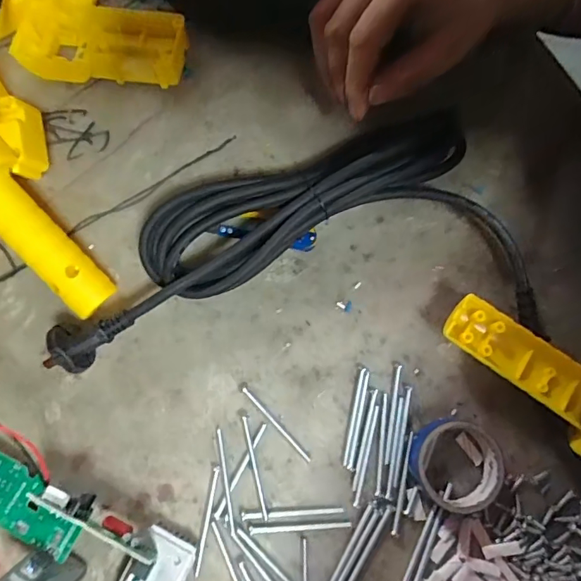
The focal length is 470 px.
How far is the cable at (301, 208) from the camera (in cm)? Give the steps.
Edge pixels: (46, 336), (537, 302)
Real size ≈ 31.7 cm
Size in the image = sqrt((537 - 46)^2 + (336 - 302)^2) = 492 px
Depth = focal length * real size / size in the image = 470 * 31.7 / 492 = 30.3 cm
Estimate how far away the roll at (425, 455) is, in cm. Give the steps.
Edge pixels: (461, 421), (461, 514)
Real size ≈ 5.7 cm
Size in the image = 514 - 421 = 93 px
Depth = focal length * real size / size in the image = 470 * 5.7 / 93 = 28.8 cm
